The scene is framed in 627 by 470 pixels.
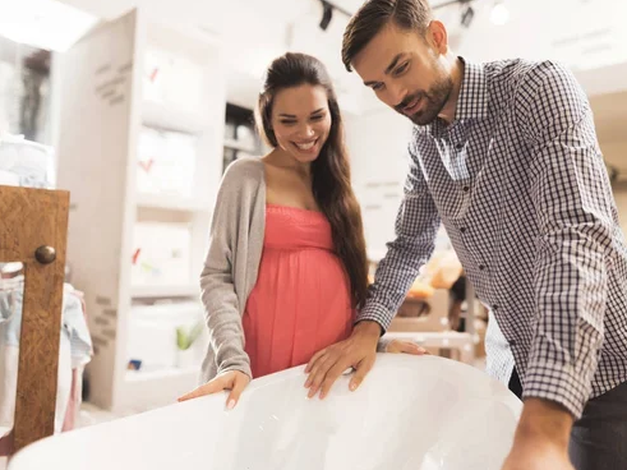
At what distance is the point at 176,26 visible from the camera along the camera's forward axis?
2322 mm

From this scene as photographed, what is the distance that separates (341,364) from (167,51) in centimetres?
206

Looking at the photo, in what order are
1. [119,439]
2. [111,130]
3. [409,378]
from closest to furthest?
[119,439] < [409,378] < [111,130]

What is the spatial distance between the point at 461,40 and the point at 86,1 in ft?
7.68

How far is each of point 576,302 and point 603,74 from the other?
9.32ft

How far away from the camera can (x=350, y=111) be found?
3.60 metres

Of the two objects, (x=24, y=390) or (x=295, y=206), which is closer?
(x=24, y=390)

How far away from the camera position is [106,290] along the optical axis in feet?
7.01

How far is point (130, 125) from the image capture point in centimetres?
211

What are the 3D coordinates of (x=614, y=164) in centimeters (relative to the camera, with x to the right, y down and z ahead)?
(461, -109, 775)

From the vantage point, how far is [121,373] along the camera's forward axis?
207 centimetres

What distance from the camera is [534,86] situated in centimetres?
73

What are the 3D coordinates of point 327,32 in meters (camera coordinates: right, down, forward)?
(0.10, -1.41, 3.44)

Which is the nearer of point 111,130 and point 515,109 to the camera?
point 515,109

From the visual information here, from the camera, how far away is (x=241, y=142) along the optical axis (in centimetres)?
320

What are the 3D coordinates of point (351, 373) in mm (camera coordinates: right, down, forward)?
(67, 243, 882)

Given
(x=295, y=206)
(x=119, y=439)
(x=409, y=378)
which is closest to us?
(x=119, y=439)

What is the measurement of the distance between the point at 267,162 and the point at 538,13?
2.71 m

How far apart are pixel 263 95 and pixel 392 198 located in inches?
101

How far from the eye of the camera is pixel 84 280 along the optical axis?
2271mm

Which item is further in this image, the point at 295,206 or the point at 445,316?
the point at 445,316

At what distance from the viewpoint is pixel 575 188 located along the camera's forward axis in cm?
63

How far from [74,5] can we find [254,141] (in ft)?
4.40
